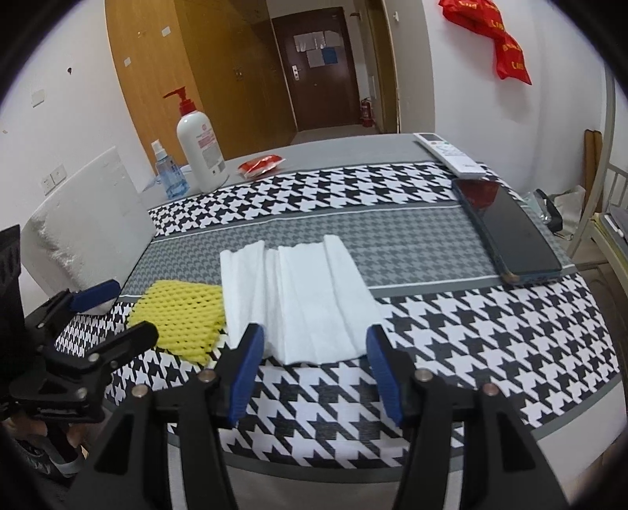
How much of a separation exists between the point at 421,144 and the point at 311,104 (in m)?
3.541

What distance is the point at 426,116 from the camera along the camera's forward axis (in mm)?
1062

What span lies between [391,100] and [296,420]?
9.289ft

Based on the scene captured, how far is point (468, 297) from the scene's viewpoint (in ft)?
0.504

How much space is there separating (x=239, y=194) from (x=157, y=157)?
0.714ft

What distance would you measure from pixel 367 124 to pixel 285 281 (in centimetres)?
366.4

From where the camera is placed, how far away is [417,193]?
259 millimetres

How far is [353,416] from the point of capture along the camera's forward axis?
4.60 inches

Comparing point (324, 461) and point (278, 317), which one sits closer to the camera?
point (324, 461)

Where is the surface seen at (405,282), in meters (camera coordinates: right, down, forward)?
(0.070, 0.012, 0.177)

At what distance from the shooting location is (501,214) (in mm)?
193

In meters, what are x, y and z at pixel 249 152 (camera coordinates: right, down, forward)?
(-0.532, -0.932, 1.756)

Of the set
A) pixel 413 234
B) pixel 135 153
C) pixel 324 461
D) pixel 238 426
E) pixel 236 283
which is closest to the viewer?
pixel 324 461

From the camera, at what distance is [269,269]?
0.652 ft

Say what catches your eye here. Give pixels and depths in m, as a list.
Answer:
- white folded tissue [302,298]: 0.179 m

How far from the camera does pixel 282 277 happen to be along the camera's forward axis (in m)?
0.193

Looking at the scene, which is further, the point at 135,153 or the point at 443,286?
the point at 135,153

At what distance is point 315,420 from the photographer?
0.390 ft
